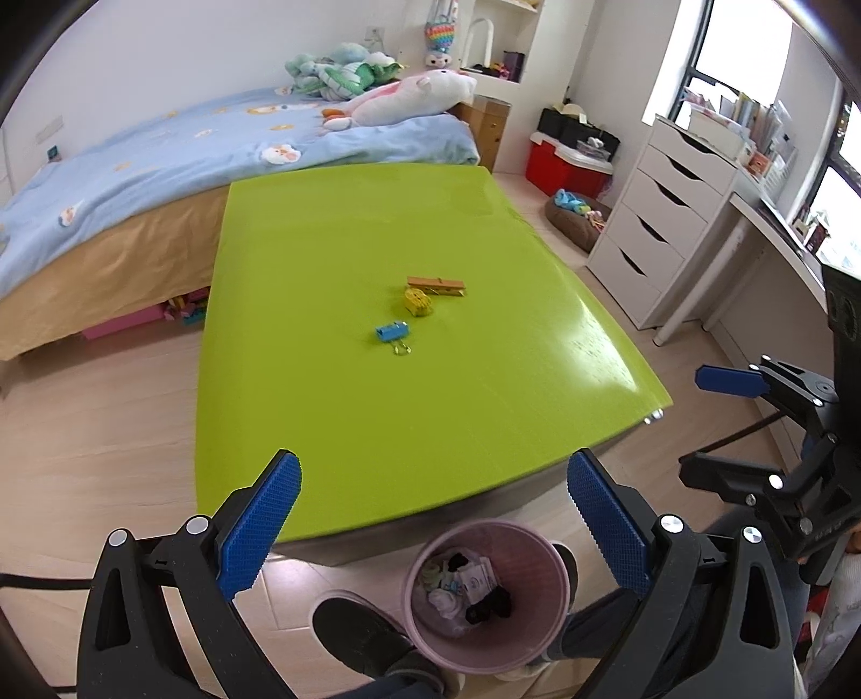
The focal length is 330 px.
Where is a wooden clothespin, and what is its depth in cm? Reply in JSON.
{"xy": [437, 285], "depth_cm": 32.9}
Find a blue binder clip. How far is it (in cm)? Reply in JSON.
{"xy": [391, 333], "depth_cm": 28.6}
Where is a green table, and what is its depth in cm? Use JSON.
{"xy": [333, 409], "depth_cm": 24.1}
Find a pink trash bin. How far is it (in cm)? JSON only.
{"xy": [486, 594], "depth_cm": 44.3}
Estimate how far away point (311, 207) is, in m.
0.411
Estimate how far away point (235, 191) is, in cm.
42.6
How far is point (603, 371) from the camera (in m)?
0.315
